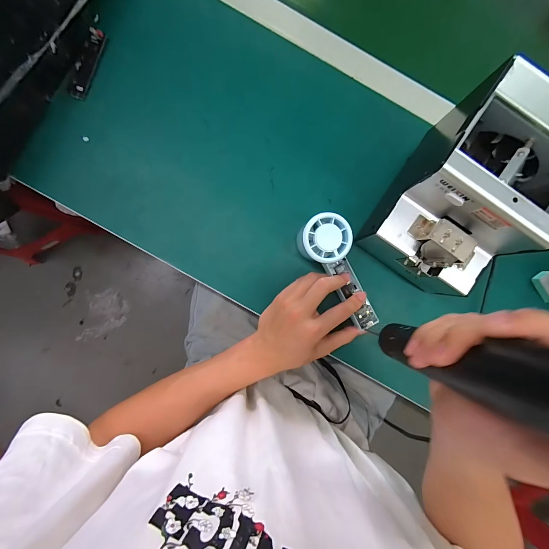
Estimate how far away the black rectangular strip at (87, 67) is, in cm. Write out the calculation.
Edge pixels: (99, 29), (73, 97)
Physical size ≈ 9.5 cm
Apparent size = √((99 − 73)² + (97 − 29)²) = 73 px
Focal length ≈ 280 px
Distance from the camera = focal length × physical size / apparent size = 280 × 9.5 / 73 = 36.4 cm
